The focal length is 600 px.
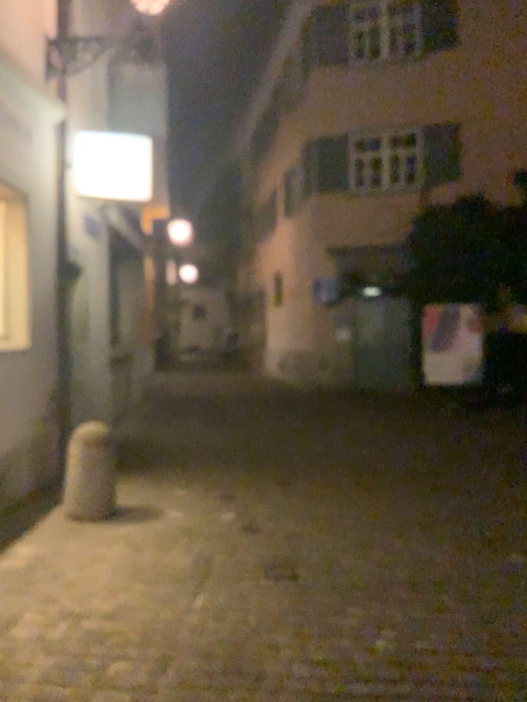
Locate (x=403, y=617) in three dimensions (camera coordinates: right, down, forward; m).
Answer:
(0.74, 1.43, 3.15)

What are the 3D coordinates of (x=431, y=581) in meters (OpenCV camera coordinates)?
(1.01, 1.43, 3.62)

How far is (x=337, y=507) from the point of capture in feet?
16.4

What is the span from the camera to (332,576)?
362 cm

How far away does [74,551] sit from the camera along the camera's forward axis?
12.5 feet

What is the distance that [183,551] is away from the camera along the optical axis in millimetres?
3906

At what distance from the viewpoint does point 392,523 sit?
464 centimetres

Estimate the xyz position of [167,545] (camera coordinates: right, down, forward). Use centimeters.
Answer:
(-63, 134, 398)

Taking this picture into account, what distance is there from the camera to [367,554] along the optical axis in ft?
13.1

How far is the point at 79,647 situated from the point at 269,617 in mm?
928

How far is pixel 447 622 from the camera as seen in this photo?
3.12m

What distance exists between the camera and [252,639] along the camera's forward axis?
9.36 feet

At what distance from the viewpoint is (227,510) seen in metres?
4.81

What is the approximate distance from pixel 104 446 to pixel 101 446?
0.08 feet
